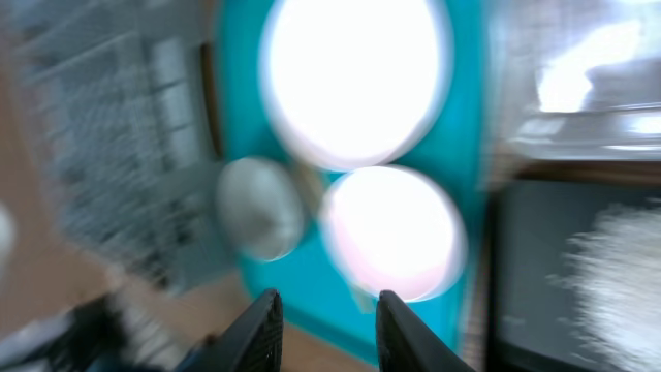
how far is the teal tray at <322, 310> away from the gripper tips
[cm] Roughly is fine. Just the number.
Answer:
35
